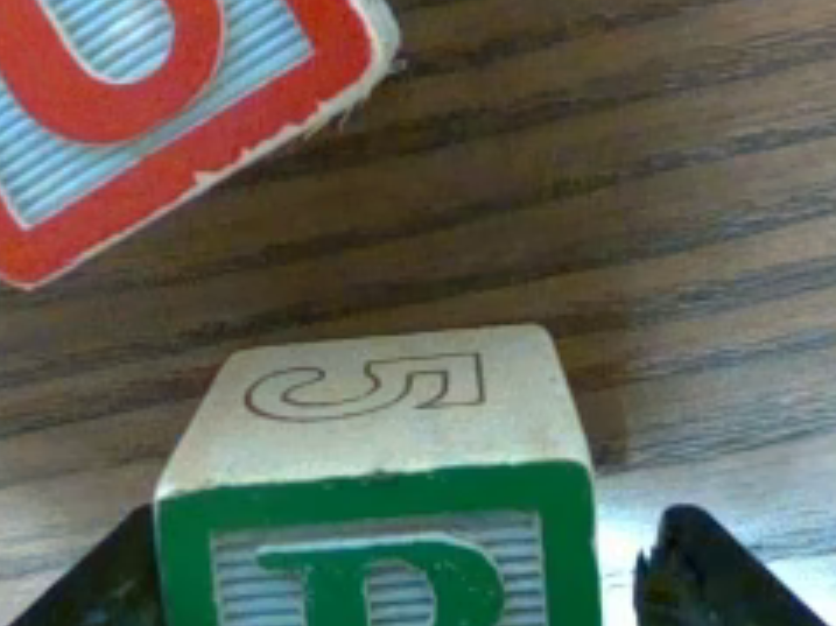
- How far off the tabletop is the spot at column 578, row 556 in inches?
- 1.2 in
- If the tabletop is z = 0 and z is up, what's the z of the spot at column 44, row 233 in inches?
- 1.2 in
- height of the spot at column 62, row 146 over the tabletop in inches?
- 1.2 in
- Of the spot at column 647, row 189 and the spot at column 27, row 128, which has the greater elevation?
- the spot at column 27, row 128
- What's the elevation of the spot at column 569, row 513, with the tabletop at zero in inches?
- 1.2 in
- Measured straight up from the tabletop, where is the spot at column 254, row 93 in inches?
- 1.2 in
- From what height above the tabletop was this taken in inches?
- 4.0 in
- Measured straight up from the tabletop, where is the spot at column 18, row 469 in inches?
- 0.0 in
